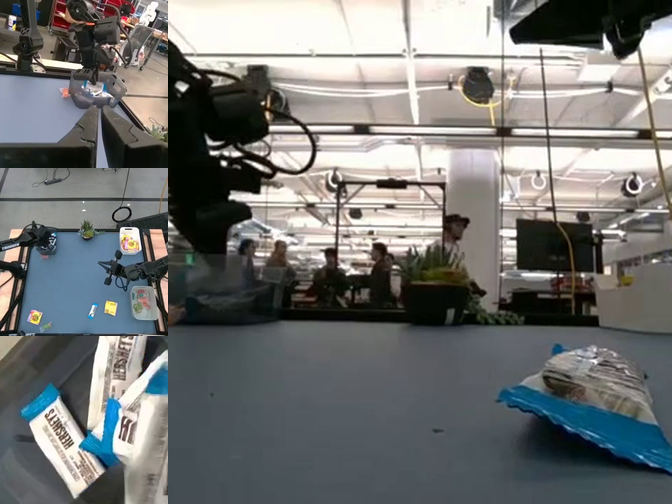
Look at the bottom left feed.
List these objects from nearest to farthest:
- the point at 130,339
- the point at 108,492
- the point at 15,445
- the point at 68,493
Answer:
the point at 108,492 → the point at 130,339 → the point at 68,493 → the point at 15,445

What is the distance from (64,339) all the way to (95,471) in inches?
3.96

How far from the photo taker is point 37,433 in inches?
7.45

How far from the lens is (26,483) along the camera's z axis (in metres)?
0.20

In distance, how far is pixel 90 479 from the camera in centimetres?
17.2

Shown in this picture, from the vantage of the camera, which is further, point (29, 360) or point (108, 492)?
point (29, 360)

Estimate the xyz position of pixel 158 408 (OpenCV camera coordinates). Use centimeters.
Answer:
(3.3, -0.5, 11.5)

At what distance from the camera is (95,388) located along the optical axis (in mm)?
166

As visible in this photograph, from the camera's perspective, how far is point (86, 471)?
173mm

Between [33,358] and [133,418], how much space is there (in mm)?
112

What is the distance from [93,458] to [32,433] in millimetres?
48

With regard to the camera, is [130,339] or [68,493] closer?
[130,339]

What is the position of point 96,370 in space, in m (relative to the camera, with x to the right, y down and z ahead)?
(0.008, -0.031, 0.167)

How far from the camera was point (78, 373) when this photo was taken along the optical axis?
0.651 ft

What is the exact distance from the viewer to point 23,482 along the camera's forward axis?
198 mm

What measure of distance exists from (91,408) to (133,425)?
0.04 m

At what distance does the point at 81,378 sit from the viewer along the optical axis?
0.20 m

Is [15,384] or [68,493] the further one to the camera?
[15,384]

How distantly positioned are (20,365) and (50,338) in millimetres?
31

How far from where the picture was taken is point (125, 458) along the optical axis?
0.13 metres

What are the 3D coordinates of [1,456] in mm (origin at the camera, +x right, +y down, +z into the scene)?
(-61, 28, 209)

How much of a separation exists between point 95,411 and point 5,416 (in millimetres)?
84

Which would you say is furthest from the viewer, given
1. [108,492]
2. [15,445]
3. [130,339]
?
[15,445]
